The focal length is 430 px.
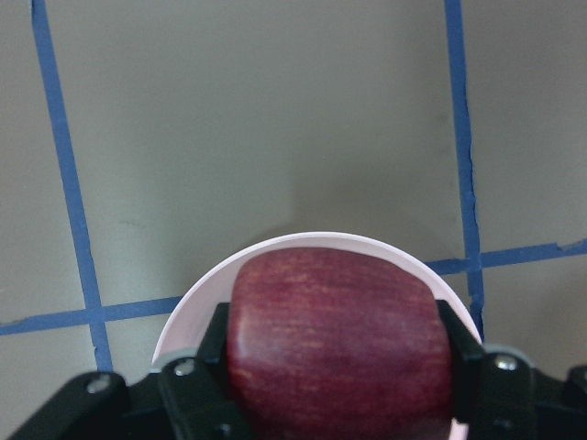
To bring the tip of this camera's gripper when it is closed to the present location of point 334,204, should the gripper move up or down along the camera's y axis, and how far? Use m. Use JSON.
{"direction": "up", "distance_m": 0.047}

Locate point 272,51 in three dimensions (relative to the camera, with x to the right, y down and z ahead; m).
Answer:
(-0.017, -0.099, 0.256)

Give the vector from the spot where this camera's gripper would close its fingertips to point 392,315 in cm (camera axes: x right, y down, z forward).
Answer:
(1.5, -1.1, -3.6)

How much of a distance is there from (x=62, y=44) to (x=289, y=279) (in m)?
0.22

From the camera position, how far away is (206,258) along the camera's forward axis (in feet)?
0.88

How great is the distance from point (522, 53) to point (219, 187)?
201mm

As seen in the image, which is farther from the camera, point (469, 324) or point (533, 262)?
point (533, 262)

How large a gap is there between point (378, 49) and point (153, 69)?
0.14 metres

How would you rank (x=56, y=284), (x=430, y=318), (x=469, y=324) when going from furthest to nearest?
(x=56, y=284)
(x=469, y=324)
(x=430, y=318)

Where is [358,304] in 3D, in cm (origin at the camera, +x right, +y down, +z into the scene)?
(1.6, 2.5, 12.3)

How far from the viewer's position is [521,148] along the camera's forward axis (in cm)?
26.5

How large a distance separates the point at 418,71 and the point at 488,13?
54 mm

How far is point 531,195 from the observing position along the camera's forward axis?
0.27 meters

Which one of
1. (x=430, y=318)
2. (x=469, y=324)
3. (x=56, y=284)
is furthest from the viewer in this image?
(x=56, y=284)

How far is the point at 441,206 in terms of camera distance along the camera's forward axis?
26.8cm

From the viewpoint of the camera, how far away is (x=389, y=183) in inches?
10.46

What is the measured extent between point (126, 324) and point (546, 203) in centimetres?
27.6

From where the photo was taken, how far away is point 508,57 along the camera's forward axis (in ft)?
0.85

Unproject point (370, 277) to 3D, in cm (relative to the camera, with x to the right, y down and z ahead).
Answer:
(2.2, 1.8, 13.4)

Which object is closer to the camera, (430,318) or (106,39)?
(430,318)

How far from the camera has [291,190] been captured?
26.5 centimetres

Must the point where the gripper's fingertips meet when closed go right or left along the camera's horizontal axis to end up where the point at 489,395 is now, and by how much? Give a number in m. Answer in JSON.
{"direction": "right", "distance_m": 0.029}

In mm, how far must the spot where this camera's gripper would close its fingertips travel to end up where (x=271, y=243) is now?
89

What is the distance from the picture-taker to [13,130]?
25.8cm

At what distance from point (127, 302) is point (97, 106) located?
0.12 metres

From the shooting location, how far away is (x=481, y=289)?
0.899 ft
